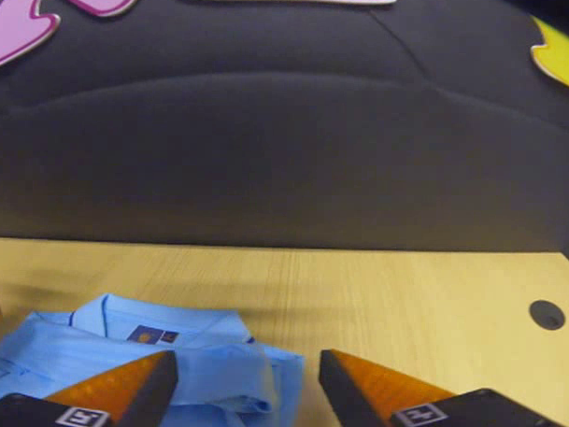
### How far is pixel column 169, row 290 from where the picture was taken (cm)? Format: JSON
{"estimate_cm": 30.2}

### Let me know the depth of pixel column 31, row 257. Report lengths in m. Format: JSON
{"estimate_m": 0.350}

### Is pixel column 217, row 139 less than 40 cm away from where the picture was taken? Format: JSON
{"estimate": true}

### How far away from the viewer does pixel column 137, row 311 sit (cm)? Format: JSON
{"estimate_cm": 25.6}

